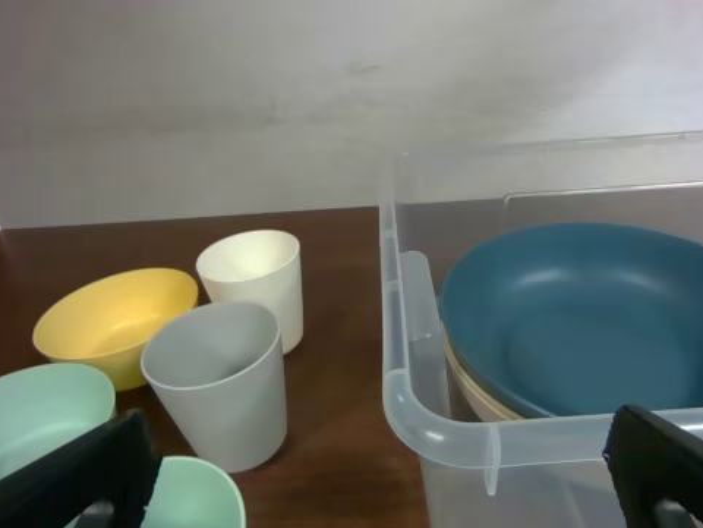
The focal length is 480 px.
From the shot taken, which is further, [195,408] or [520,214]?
[520,214]

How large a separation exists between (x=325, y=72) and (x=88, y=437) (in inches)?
21.21

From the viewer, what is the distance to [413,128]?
57.9 centimetres

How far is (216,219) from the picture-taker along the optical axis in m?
0.660

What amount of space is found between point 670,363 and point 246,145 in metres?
0.513

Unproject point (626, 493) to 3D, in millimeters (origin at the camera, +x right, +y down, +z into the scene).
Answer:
(52, 44, 86)

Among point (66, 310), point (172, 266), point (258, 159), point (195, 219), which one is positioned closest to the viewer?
point (66, 310)

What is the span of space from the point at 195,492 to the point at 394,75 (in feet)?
1.578

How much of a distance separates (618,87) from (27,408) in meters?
0.645

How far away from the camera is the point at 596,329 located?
326mm

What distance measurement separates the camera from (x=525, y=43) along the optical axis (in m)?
0.521

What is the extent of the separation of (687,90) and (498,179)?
13.82 inches

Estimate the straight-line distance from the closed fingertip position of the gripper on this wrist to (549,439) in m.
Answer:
0.082

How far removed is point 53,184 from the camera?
2.217 ft

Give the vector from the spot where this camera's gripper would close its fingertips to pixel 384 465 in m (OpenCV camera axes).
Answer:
(0.014, 0.087, 0.190)

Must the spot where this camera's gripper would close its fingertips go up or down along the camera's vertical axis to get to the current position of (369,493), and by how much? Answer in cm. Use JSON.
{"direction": "down", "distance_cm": 9.7}

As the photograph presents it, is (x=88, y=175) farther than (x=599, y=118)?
Yes

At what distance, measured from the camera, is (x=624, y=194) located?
36.5 cm

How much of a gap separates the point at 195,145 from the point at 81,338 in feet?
0.996

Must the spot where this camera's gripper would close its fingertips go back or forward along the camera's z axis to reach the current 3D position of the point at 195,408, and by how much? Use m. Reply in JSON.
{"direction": "forward", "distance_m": 0.158}

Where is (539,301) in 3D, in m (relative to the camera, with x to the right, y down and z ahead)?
(0.141, 0.028, 0.347)

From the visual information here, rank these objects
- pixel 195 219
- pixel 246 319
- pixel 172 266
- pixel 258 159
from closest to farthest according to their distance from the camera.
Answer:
pixel 246 319 < pixel 172 266 < pixel 258 159 < pixel 195 219

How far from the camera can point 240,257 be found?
383 millimetres

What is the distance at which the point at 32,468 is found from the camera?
0.072 m

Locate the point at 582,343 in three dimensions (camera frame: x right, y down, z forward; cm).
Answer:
(15.9, 5.5, 31.5)

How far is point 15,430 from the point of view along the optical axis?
33.2cm

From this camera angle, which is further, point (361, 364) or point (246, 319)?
point (361, 364)
